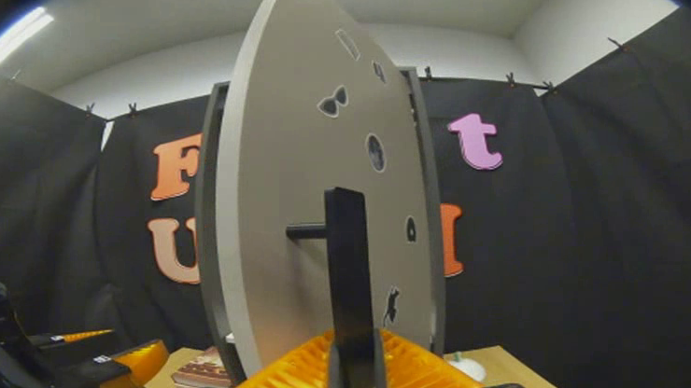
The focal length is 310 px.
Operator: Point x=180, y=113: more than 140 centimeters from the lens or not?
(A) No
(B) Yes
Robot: A
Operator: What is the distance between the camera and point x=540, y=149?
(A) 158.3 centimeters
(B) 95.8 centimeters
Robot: B
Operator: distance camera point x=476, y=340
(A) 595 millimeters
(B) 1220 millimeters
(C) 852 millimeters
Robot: C
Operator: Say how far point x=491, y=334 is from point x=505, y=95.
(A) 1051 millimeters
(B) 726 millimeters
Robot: A
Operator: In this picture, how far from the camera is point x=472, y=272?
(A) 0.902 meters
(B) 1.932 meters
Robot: A
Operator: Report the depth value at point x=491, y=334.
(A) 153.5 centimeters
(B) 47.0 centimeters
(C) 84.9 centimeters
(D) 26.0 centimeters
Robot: C
